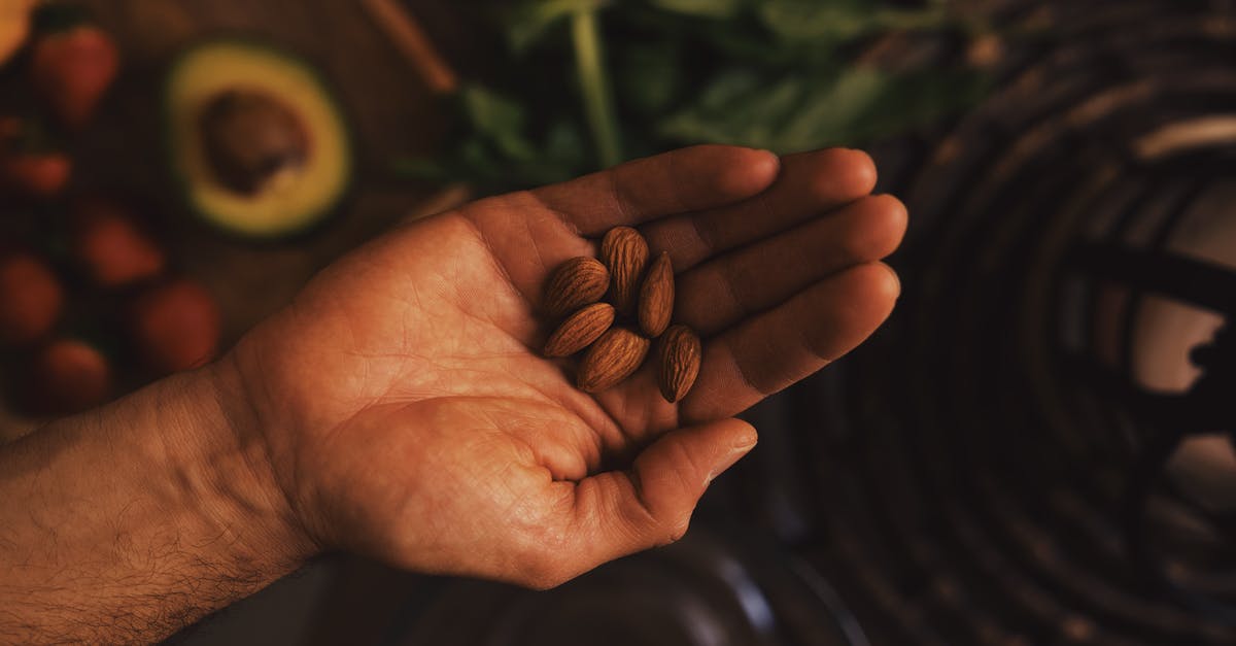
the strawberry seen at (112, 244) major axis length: 1.5 inches
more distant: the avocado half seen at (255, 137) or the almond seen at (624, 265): The avocado half
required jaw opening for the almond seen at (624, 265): 0.5 inches
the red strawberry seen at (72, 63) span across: 1.3 inches
